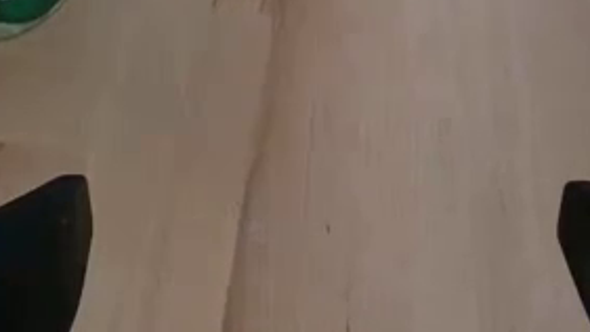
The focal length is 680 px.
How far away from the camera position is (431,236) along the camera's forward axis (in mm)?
193

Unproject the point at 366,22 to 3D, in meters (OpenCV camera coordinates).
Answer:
(0.025, -0.051, 0.237)

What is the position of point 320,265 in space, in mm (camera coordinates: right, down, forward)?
(7, 26, 186)

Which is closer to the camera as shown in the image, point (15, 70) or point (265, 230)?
point (265, 230)

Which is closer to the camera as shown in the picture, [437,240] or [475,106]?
[437,240]

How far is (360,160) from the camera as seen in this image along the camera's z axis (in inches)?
8.09

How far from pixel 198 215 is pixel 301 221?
0.029 metres

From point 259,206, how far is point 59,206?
10.4cm

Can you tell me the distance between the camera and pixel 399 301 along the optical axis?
7.18 inches

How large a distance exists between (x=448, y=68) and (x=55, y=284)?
0.167 m

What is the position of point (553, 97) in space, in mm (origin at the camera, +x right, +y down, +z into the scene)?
(85, -23, 225)

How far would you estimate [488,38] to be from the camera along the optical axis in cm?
23.7

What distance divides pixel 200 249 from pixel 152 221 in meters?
0.016

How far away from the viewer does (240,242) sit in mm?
187

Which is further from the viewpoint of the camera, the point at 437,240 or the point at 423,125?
the point at 423,125

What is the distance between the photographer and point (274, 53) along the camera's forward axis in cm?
22.6

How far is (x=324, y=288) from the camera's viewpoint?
7.18 inches

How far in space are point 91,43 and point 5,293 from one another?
158 mm

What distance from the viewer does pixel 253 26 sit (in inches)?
9.11

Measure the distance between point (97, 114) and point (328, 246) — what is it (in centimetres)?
8.1

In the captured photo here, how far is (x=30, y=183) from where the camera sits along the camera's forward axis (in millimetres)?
192
